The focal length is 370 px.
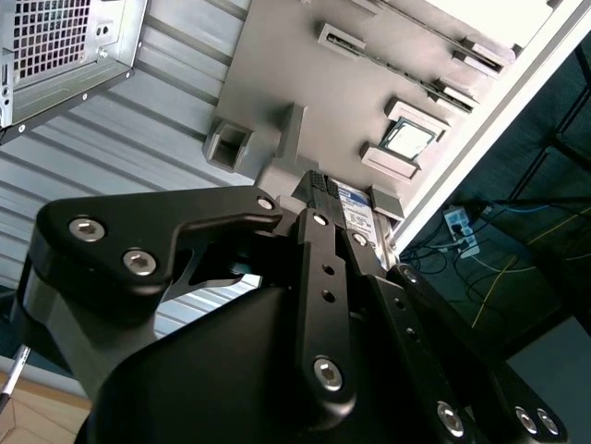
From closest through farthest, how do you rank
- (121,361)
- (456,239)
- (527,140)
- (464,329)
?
(121,361)
(464,329)
(527,140)
(456,239)

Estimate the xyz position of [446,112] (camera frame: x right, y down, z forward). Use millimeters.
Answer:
(137, -97, 326)

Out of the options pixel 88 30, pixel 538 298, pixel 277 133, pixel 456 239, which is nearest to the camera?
pixel 88 30

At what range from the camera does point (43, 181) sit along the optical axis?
402mm

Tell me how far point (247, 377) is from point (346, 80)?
0.300 metres

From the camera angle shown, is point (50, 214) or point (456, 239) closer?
point (50, 214)

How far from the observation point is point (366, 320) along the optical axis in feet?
0.313

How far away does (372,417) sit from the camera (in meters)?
0.069

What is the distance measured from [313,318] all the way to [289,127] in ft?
0.738

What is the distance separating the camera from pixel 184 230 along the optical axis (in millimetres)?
86

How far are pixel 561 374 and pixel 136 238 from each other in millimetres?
1821

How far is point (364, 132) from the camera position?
344 millimetres

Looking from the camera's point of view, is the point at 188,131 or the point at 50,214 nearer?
the point at 50,214

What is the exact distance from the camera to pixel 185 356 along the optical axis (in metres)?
0.062

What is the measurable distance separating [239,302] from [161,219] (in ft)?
0.086

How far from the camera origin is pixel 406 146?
34.1 centimetres

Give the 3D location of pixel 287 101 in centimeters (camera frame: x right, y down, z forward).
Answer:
(-0.5, -10.8, 33.3)

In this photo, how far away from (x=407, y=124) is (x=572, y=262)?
1.435m

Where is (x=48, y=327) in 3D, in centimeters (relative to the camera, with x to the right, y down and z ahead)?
(-5.1, 2.2, 7.5)

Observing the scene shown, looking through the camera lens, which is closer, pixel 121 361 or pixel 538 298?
pixel 121 361

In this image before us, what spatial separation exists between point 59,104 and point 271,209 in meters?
0.197

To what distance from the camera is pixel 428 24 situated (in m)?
0.290

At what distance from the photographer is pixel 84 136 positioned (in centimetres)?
36.9
